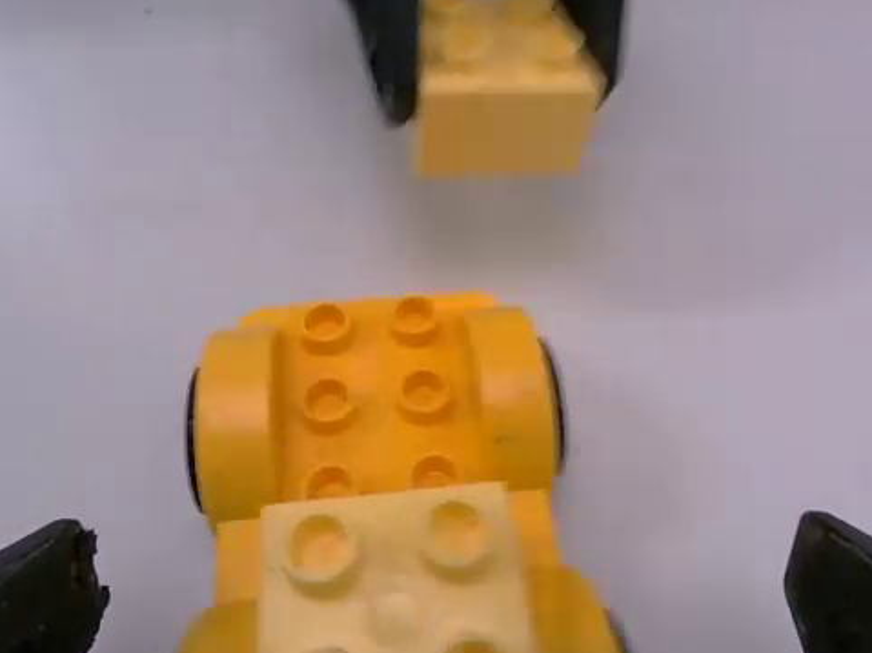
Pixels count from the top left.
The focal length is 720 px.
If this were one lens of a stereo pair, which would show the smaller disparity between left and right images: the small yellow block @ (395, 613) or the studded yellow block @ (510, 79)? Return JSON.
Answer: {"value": "the studded yellow block"}
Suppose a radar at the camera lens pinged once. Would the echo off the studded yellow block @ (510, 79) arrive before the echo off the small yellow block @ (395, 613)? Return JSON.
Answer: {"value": "no"}
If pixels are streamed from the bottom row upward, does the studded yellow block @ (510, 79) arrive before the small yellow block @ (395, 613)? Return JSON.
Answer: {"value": "no"}
